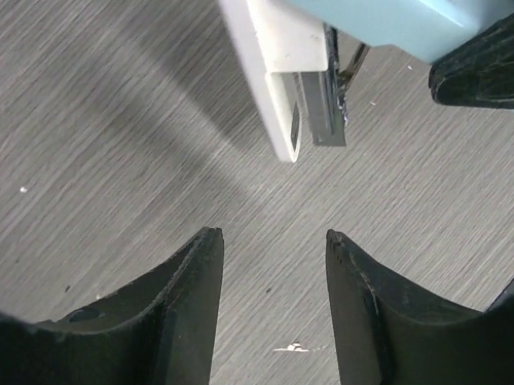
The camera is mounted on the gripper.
Say whether the small metal channel near (322, 110) is less than 40 mm from the pincer tips. Write 1 for yes and 0 for no.
=> 0
